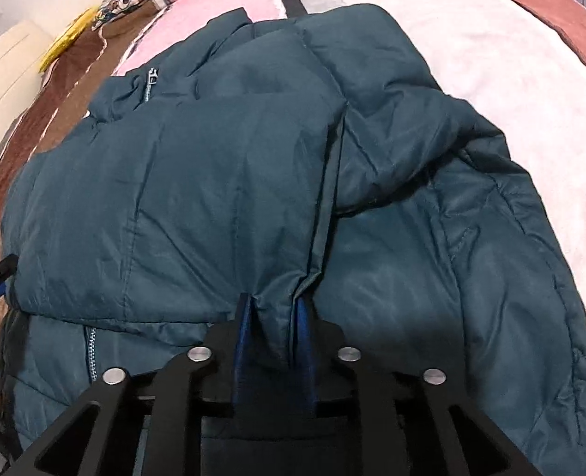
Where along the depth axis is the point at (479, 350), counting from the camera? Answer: Estimated at 9.7 cm.
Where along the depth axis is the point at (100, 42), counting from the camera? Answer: Estimated at 69.3 cm.
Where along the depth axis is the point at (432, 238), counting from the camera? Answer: Estimated at 12.6 cm.
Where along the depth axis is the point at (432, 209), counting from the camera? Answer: Estimated at 13.2 cm.
